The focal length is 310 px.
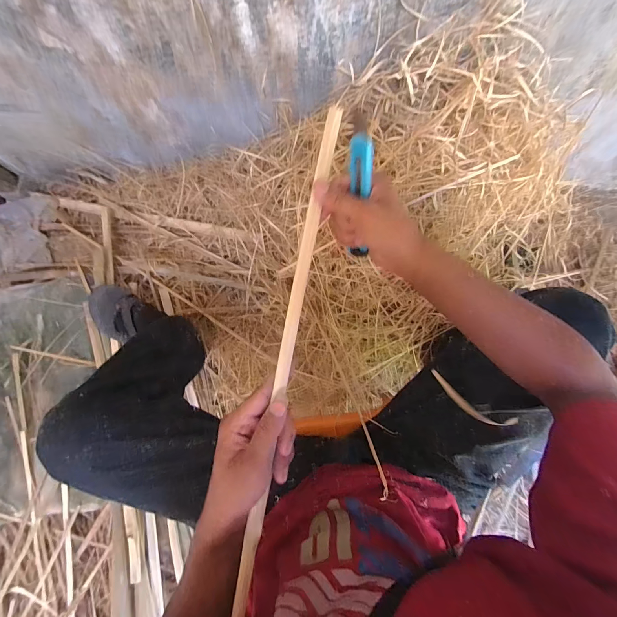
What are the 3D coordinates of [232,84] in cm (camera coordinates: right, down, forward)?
(-14.3, -42.1, 58.8)

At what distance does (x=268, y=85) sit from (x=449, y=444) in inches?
27.25

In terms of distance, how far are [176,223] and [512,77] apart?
2.535 feet

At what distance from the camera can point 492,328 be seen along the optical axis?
1.064 feet

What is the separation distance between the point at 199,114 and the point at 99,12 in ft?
0.701

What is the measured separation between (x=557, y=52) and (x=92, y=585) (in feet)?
4.681

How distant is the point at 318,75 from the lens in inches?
22.32

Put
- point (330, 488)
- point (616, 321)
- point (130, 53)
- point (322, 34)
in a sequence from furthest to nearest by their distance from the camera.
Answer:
1. point (616, 321)
2. point (130, 53)
3. point (322, 34)
4. point (330, 488)

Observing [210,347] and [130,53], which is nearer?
[130,53]

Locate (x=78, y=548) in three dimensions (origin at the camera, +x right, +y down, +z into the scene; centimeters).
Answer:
(-55.8, 58.3, 76.0)

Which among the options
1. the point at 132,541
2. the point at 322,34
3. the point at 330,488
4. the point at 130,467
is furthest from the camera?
the point at 132,541

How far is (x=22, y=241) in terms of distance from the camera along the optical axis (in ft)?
3.159

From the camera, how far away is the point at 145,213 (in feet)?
2.875

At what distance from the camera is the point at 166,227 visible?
85.2 cm

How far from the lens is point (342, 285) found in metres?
0.669

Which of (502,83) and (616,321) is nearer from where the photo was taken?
(502,83)

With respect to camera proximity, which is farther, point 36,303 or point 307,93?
point 36,303

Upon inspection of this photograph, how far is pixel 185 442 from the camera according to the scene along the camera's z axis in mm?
424

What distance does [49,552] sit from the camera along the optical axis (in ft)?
2.485

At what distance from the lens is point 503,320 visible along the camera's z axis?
1.028 ft

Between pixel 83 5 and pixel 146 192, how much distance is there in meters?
0.429

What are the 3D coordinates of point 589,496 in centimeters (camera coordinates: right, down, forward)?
(21.4, 14.3, 23.8)

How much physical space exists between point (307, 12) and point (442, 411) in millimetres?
621
